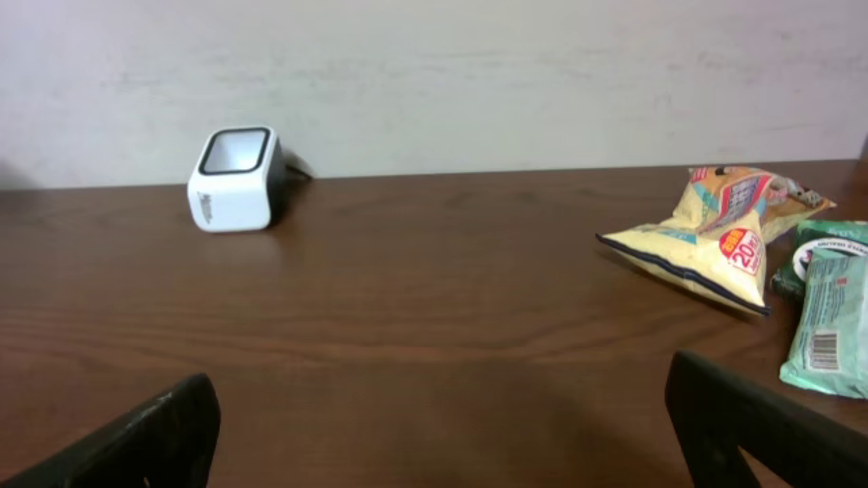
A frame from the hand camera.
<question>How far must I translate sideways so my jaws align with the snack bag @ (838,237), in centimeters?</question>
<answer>In the left-right direction, the snack bag @ (838,237) is displaced from the claw by 32.7 centimeters to the right.</answer>
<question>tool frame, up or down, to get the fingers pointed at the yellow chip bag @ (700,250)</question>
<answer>For pointing at the yellow chip bag @ (700,250), the required vertical shift in the gripper's frame is down.</answer>
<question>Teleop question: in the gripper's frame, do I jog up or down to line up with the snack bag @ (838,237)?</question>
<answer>To aim directly at the snack bag @ (838,237), the end effector must shift, in its own frame, down.</answer>
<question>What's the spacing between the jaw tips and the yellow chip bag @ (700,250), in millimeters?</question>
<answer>Distance from the claw tips to the yellow chip bag @ (700,250) is estimated at 324 millimeters.</answer>
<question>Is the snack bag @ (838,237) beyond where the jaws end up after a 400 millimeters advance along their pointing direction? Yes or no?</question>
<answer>No.</answer>
